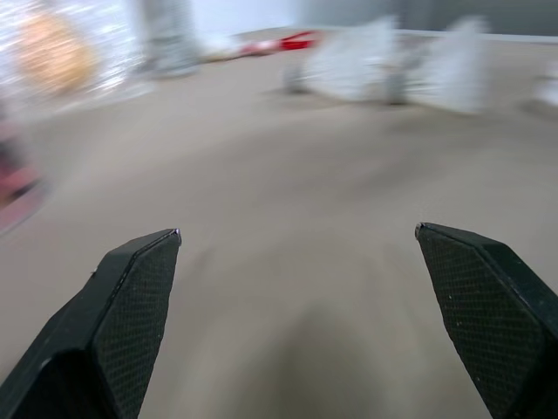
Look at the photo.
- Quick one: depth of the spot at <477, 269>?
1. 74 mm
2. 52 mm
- 1. 74 mm
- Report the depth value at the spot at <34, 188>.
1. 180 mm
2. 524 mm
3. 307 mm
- 1. 180 mm
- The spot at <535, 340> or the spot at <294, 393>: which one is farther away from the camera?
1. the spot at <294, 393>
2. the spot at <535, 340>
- 1. the spot at <294, 393>
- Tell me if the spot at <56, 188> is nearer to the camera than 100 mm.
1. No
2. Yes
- 1. No
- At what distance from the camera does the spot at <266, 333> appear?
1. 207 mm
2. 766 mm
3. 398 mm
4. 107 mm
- 4. 107 mm
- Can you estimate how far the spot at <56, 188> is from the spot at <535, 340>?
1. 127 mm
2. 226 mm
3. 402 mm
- 2. 226 mm
